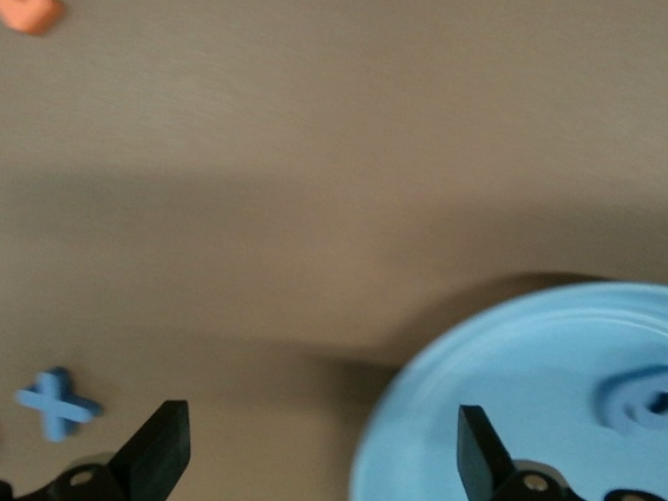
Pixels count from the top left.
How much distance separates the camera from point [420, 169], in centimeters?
About 18.6 cm
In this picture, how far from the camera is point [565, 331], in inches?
About 7.1 in
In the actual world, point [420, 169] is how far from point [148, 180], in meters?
About 0.119 m
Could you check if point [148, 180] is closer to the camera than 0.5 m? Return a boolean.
True
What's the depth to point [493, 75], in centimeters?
About 17.5 cm
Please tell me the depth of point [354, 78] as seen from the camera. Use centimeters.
About 18.3 cm
